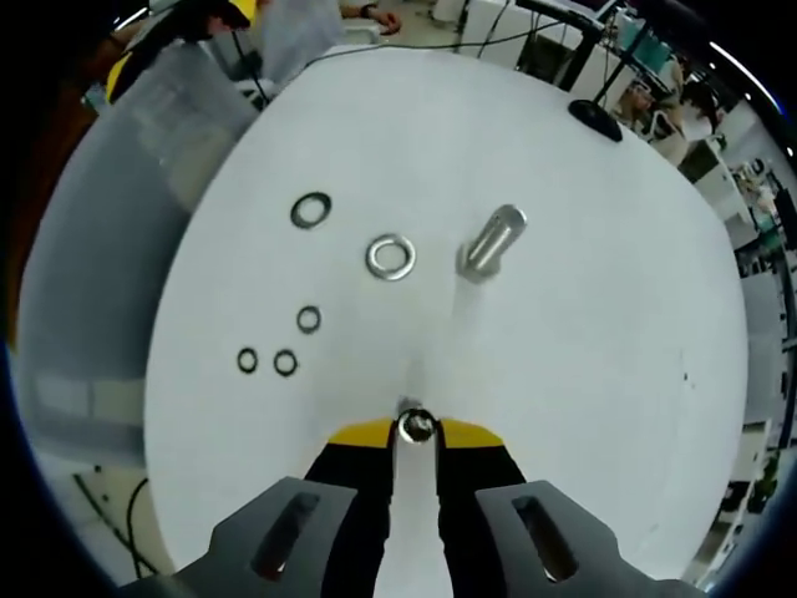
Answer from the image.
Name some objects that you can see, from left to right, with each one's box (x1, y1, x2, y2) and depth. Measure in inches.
1. metal washer ring: [290, 192, 331, 230]; 7.3 in
2. metal washer ring: [366, 233, 416, 282]; 7.0 in
3. silver metal bolt: [457, 204, 527, 284]; 6.5 in

